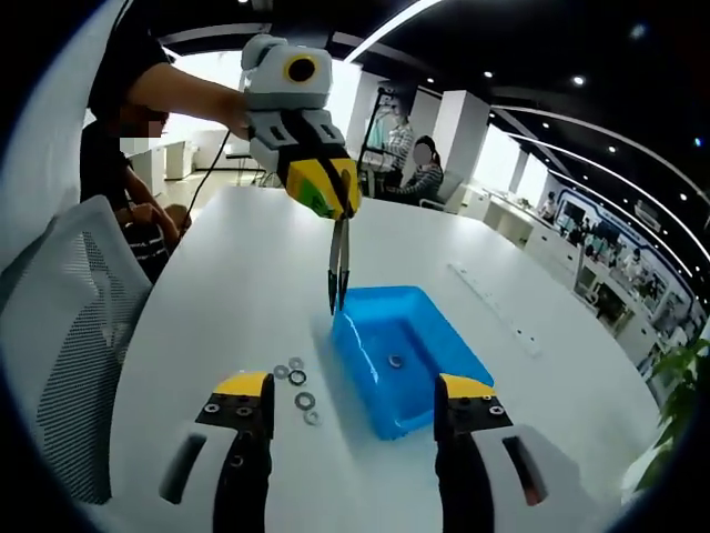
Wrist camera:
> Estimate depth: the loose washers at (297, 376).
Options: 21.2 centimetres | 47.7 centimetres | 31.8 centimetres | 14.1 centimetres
21.2 centimetres
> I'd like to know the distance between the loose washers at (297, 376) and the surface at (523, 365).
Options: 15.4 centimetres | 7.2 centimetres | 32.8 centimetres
32.8 centimetres
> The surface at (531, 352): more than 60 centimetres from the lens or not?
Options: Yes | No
No
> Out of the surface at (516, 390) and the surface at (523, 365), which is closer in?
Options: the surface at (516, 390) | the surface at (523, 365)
the surface at (516, 390)
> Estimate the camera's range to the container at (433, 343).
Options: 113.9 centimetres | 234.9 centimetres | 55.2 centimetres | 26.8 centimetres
26.8 centimetres
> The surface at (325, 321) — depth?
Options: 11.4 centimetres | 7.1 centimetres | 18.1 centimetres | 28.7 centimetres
28.7 centimetres
